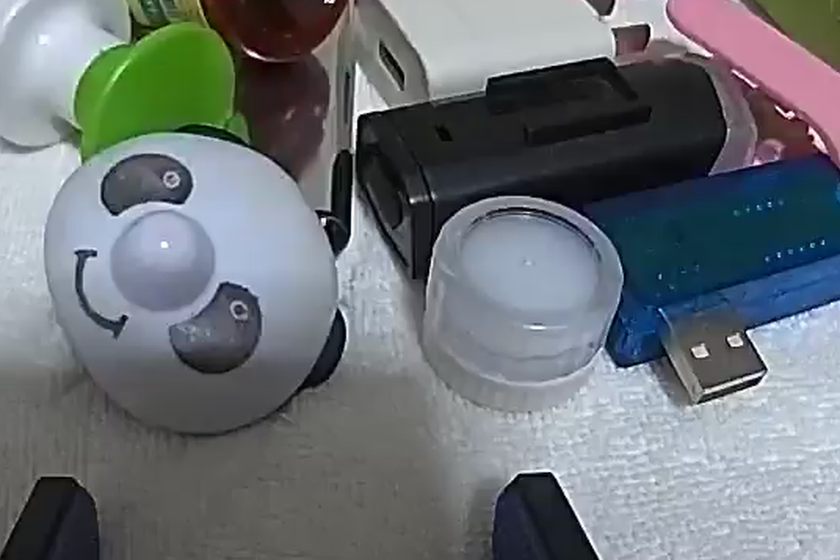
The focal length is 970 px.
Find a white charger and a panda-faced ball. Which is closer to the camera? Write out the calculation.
White charger: pixel (474, 35), depth ≈ 16.4 cm
Panda-faced ball: pixel (193, 281), depth ≈ 12.7 cm
Depths: 12.7 < 16.4
Closer to the camera: panda-faced ball
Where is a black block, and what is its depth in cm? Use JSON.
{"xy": [533, 145], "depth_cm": 14.4}
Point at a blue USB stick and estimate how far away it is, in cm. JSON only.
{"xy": [737, 256], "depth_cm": 13.6}
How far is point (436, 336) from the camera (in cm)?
13.4
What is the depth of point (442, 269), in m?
0.13
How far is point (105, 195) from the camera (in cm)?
13.3
